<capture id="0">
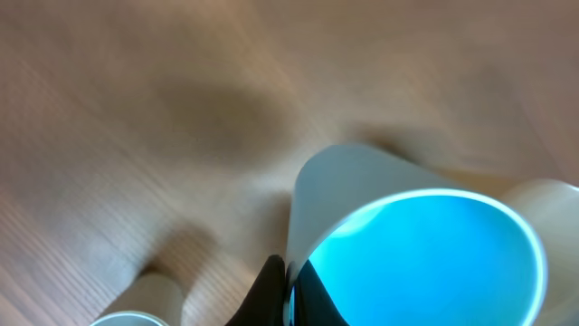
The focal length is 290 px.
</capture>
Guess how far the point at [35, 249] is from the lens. 28.5 centimetres
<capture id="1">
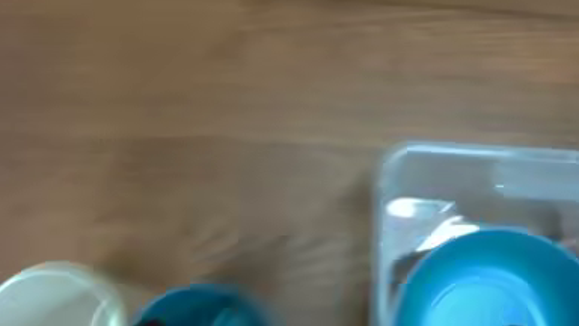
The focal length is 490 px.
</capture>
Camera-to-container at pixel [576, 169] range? 33.7 centimetres
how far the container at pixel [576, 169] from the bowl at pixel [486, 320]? 14.8 centimetres
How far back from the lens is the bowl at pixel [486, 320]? 39.8 centimetres
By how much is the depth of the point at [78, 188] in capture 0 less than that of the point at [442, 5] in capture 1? 22.8 centimetres
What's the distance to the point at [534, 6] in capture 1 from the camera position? 50.1 centimetres
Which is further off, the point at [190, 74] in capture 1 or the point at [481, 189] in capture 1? the point at [190, 74] in capture 1
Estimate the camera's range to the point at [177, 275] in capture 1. 46.4 centimetres
